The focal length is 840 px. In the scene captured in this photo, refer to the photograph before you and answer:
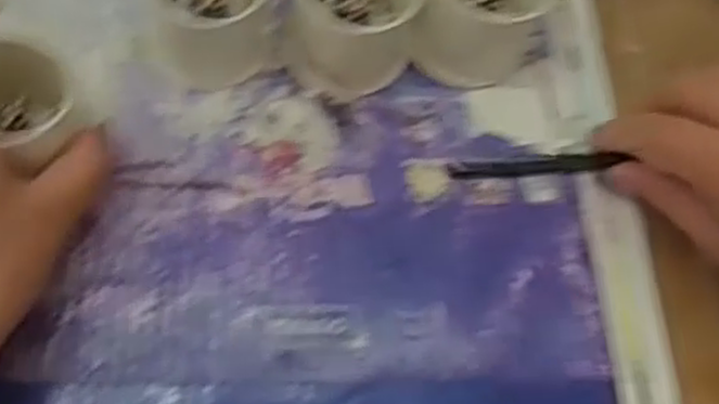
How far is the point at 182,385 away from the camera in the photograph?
323mm

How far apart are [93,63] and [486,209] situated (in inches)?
7.36

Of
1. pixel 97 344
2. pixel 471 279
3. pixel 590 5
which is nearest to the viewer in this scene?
pixel 97 344

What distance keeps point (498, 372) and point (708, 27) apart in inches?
7.80

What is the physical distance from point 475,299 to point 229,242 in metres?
0.103

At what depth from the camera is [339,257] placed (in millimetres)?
350

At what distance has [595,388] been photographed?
35.0 centimetres

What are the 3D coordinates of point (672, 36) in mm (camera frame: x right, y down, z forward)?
(147, -79, 411)

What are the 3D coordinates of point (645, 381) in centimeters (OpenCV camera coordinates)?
(11.1, 7.0, 35.1)

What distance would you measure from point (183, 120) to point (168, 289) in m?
0.076

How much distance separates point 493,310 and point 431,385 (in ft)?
0.134

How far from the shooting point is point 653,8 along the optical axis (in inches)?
16.39

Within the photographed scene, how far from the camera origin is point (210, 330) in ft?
1.093

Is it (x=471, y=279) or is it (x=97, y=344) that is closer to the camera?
(x=97, y=344)

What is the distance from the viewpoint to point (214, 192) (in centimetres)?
35.3

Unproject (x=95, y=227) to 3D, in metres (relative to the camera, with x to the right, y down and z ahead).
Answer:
(-0.109, 0.011, 0.340)

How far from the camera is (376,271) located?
0.351 meters

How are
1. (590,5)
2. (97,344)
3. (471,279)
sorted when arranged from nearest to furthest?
(97,344), (471,279), (590,5)

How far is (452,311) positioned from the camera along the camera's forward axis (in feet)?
1.147

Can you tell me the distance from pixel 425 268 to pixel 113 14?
182 millimetres

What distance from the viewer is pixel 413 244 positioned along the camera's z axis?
1.175 ft

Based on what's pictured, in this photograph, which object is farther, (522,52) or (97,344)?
(522,52)
